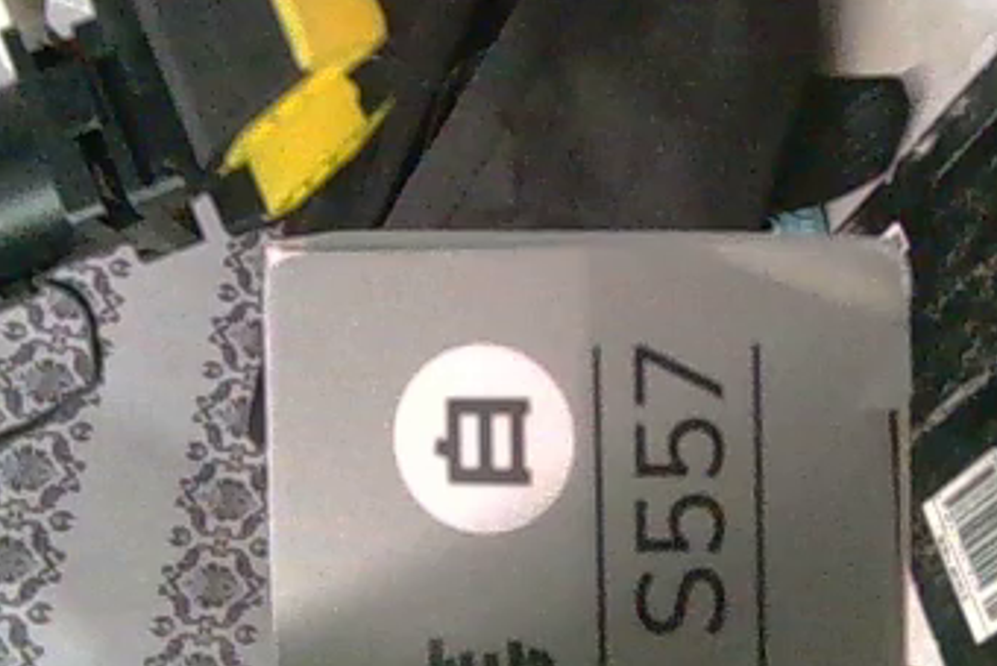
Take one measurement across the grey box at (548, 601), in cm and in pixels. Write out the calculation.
Real size ≈ 3.5 cm
Opposite edges: (271, 601), (901, 601)
Apparent size = 901 - 271 = 630 px
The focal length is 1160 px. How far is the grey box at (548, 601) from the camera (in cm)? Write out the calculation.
Distance = focal length * real size / apparent size = 1160 * 3.5 / 630 = 6.4 cm
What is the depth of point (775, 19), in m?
0.378
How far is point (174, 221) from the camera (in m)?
0.326
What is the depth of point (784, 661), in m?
0.063
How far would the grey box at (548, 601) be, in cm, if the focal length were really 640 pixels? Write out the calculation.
Distance = focal length * real size / apparent size = 640 * 3.5 / 630 = 3.6 cm
